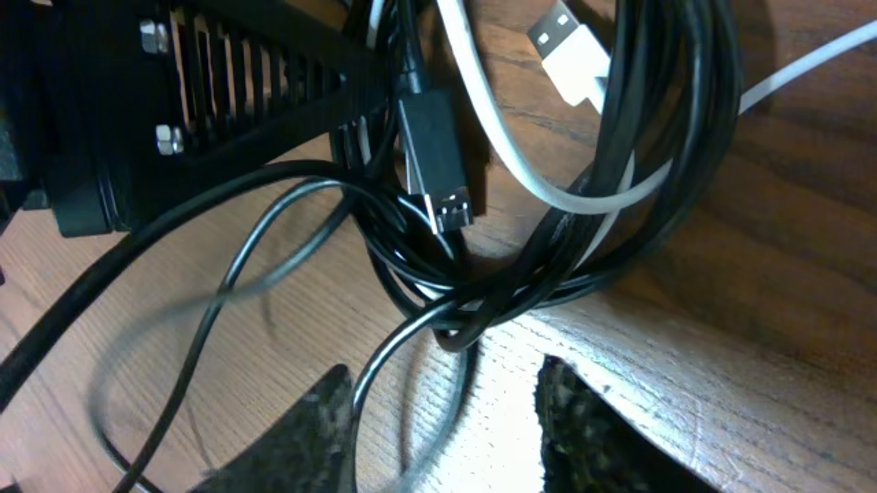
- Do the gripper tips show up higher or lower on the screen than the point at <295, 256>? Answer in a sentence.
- In the shot, the gripper tips appear lower than the point at <295, 256>.
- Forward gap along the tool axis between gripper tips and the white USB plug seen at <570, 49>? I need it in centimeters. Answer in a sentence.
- The forward distance from the fingertips along the approach axis to the white USB plug seen at <570, 49> is 4.8 cm.
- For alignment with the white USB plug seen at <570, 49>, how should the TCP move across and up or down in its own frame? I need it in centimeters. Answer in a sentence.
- Aligning the claw with the white USB plug seen at <570, 49> in the gripper frame takes 3.4 cm to the right and 6.9 cm up.
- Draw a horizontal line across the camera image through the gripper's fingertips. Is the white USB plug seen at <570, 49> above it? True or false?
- True.
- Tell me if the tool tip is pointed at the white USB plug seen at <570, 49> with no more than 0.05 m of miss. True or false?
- false
